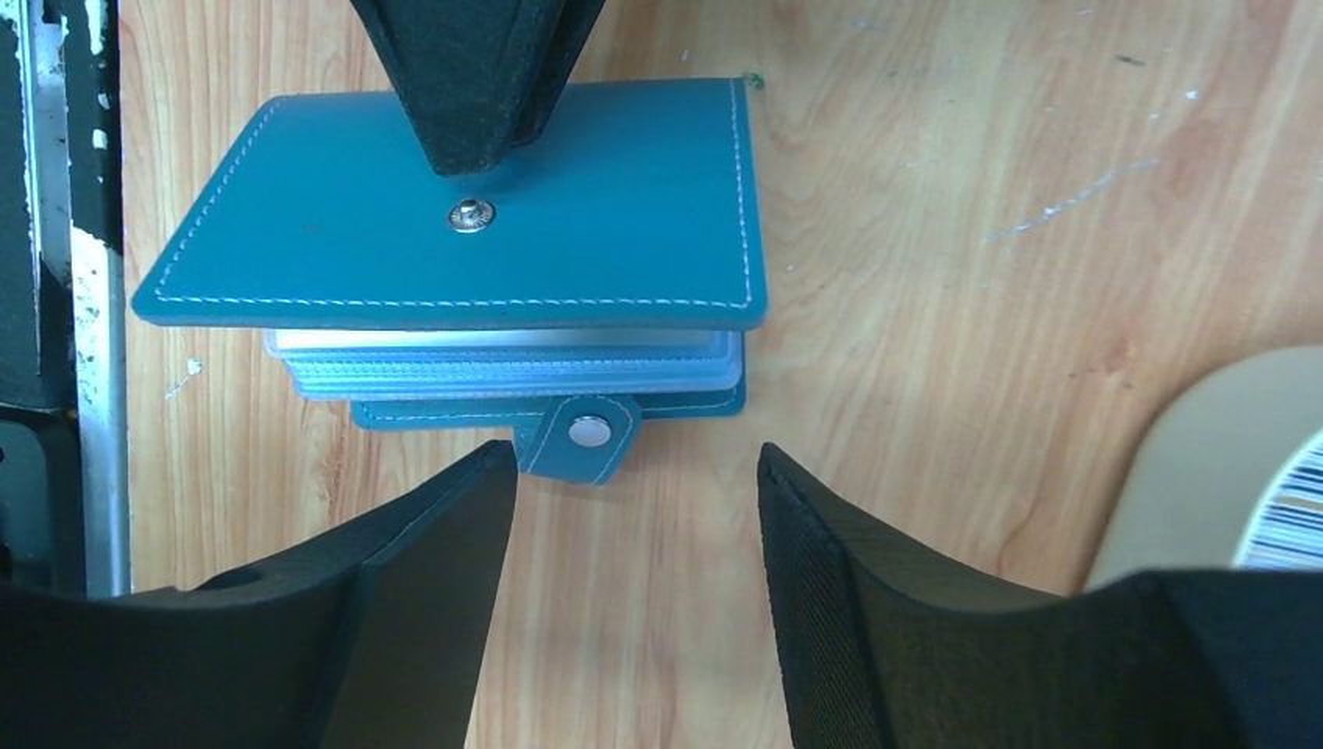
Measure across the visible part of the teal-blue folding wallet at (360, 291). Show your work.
Actual size ≈ 10.0 cm
Opposite edges: (133, 301), (764, 276)
Size in the image = √((764 - 133)² + (301 - 276)²) = 631 px
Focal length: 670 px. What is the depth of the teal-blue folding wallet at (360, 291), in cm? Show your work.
Distance = focal length × actual size / size in the image = 670 × 10.0 / 631 = 10.6 cm
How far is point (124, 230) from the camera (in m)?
0.173
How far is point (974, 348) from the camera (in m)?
0.173
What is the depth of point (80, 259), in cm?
17.6
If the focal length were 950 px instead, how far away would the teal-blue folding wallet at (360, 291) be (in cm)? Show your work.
Distance = focal length × actual size / size in the image = 950 × 10.0 / 631 = 15.1 cm
